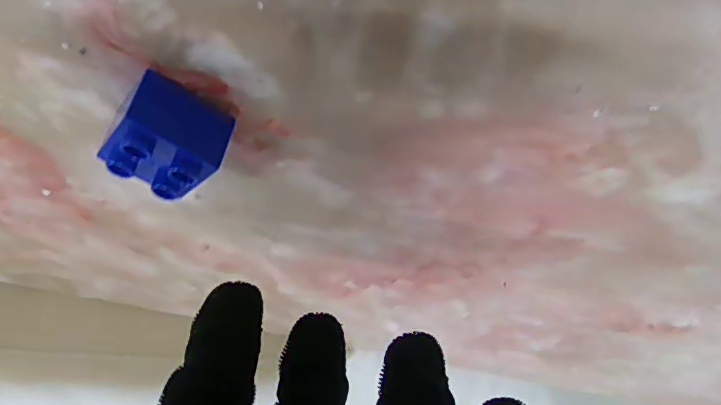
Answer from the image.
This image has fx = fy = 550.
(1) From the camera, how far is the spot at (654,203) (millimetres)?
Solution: About 189 millimetres.
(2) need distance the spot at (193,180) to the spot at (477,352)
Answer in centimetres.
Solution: I'd say 23.0 centimetres.
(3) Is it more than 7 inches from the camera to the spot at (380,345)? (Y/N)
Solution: Y
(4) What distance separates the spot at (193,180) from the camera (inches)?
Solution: Depth: 6.9 inches.
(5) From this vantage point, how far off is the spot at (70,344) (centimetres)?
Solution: Its depth is about 34.9 centimetres.
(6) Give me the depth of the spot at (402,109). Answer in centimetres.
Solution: Estimated at 16.6 centimetres.
